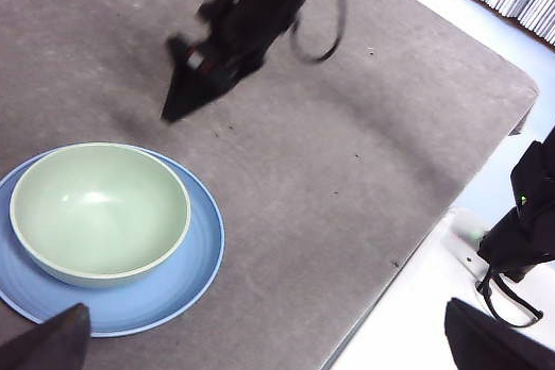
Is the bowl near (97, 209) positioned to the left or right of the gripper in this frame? Left.
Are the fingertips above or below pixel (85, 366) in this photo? Above.
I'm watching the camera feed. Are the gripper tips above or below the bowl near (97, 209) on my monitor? Below.
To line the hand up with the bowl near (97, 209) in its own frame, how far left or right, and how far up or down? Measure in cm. Left 16.0 centimeters, then down 9.5 centimeters.
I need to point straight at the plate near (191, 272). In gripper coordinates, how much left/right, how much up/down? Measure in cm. Left 7.1 centimeters, then down 14.4 centimeters.
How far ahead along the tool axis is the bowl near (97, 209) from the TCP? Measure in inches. 12.1 inches.
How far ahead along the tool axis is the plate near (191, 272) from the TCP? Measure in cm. 27.9 centimeters.
